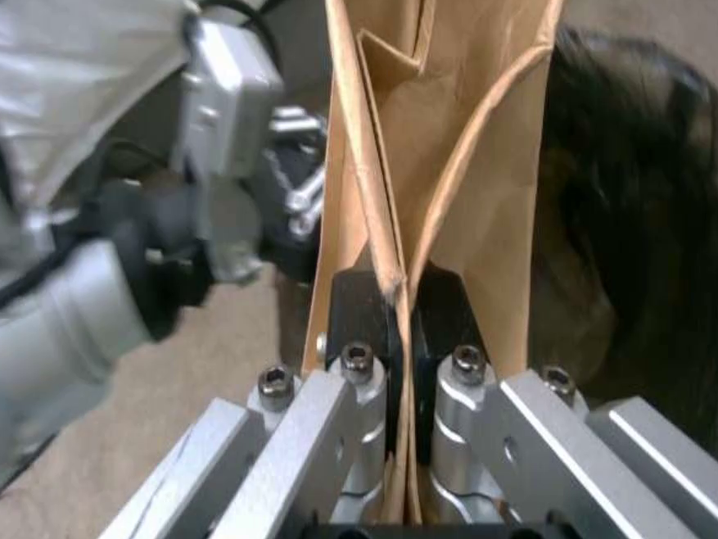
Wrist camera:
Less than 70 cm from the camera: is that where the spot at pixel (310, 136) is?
yes

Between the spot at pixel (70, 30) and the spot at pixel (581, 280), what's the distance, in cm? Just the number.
67.6

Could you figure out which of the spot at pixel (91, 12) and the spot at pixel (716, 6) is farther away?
spot at pixel (716, 6)

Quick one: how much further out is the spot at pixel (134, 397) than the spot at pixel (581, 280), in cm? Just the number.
17.8

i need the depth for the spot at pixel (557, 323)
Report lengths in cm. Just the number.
52.4

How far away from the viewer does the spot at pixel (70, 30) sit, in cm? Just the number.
46.5

